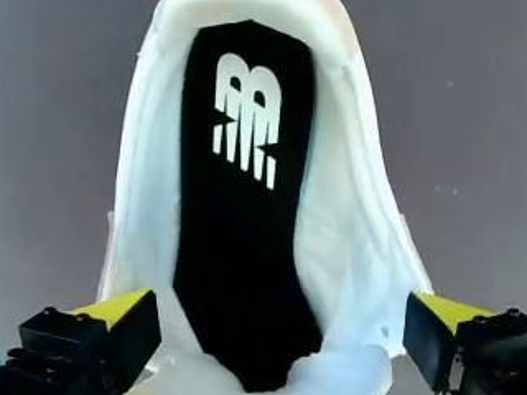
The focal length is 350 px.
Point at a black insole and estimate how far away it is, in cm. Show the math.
Position in the image: (247, 190)
Edges: (180, 207), (297, 205)
Size in pixels = sqrt((297 - 180)**2 + (207 - 205)**2) = 117 px
Physical size ~ 5.6 cm
Distance = focal length * physical size / size in pixels = 350 * 5.6 / 117 = 16.8 cm
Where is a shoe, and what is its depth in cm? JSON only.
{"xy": [318, 92], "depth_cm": 14.2}
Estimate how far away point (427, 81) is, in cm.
19.5
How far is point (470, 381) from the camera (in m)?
0.062
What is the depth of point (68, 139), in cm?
18.8
